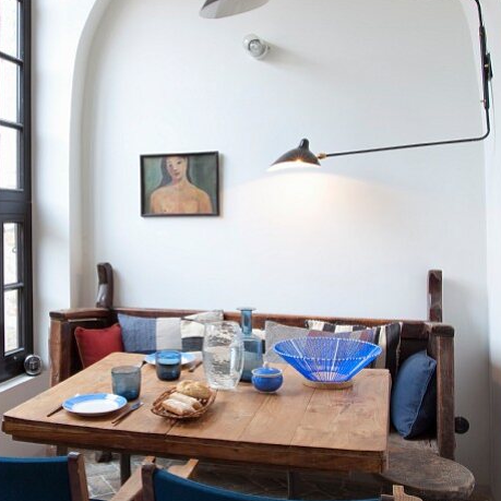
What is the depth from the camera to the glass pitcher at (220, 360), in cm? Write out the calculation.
Edges: (222, 321), (222, 390)
Actual span across the view ~ 24.5 cm
Apparent span = 390 - 321 = 69 px
Focal length ~ 630 px
Depth = focal length * actual span / apparent span = 630 * 24.5 / 69 = 223.7 cm
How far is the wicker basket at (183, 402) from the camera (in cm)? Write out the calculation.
Edges: (153, 402), (214, 402)
Actual span across the view ~ 18.9 cm
Apparent span = 214 - 153 = 61 px
Depth = focal length * actual span / apparent span = 630 * 18.9 / 61 = 195.2 cm
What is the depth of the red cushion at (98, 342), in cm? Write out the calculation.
Edges: (76, 348), (123, 343)
Actual span across the view ~ 28.5 cm
Apparent span = sqrt((123 - 76)**2 + (348 - 343)**2) = 47 px
Depth = focal length * actual span / apparent span = 630 * 28.5 / 47 = 382.0 cm
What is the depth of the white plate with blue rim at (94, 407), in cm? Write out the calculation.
Edges: (62, 406), (127, 404)
Actual span across the view ~ 21.1 cm
Apparent span = sqrt((127 - 62)**2 + (406 - 404)**2) = 65 px
Depth = focal length * actual span / apparent span = 630 * 21.1 / 65 = 204.5 cm
